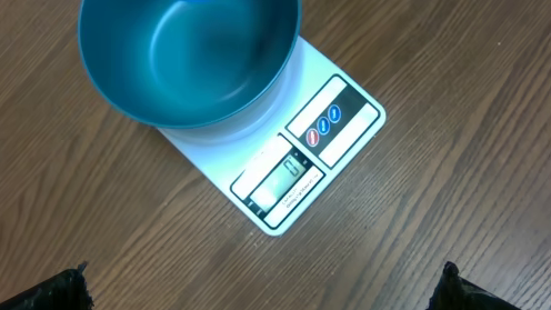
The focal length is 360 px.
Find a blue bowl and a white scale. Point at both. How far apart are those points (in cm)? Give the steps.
Blue bowl: at (183, 58), depth: about 32.9 cm
White scale: at (272, 155), depth: about 32.1 cm
Gap across the image: about 12.0 cm
Depth gap = 32.9 - 32.1 = 0.8 cm
Distance = sqrt(gap across the image^2 + depth gap^2) = sqrt(12.0^2 + 0.8^2) = 12.0 cm
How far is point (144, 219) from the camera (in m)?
0.347
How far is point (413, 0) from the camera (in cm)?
34.7
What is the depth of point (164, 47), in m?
0.331
